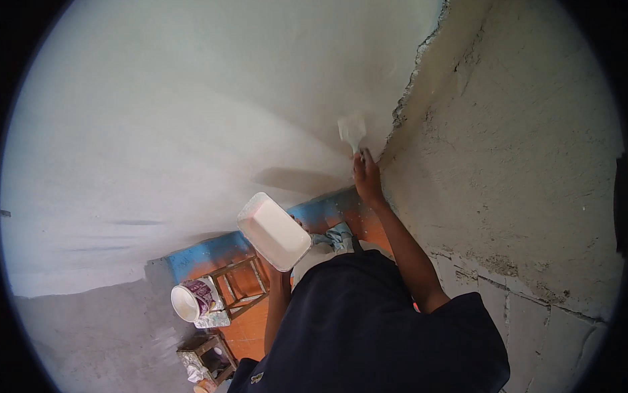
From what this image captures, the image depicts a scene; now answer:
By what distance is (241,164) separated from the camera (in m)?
0.519

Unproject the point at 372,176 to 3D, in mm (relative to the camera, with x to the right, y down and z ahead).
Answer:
(136, -46, 466)

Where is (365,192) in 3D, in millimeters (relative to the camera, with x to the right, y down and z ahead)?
(119, -10, 465)

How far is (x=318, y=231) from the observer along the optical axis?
1510 millimetres

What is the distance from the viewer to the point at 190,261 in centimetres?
170.8

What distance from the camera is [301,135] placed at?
1.542ft

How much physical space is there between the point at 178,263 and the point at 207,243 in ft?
1.600

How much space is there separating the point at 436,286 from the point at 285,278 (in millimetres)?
372

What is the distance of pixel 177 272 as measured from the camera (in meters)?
1.696

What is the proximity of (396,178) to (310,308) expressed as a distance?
0.998 meters

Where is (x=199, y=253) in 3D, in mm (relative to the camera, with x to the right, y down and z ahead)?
(-1125, 541, 1740)

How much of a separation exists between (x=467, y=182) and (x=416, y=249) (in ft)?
0.951

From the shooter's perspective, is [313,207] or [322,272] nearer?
[322,272]

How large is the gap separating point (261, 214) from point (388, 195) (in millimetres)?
1115

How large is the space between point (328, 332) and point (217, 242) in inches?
67.65

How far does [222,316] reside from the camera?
890mm

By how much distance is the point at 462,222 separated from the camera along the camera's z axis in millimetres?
599

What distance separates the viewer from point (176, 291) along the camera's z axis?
767mm

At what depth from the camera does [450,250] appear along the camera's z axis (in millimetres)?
756
